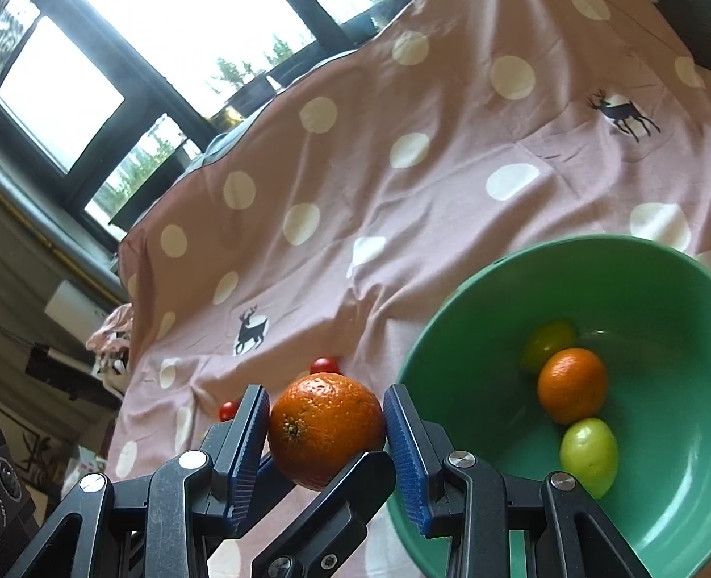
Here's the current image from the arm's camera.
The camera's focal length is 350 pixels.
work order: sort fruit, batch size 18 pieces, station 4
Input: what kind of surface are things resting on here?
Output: they're on a wrinkled pink cloth with pale polka dots and dark deer on it.
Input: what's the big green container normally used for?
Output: holding or mixing food
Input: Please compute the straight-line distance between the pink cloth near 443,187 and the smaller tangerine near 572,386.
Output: about 31.4 cm
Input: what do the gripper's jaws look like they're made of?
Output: they look like dark plastic or metal with blue ridged pads.
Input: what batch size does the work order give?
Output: 18 pieces
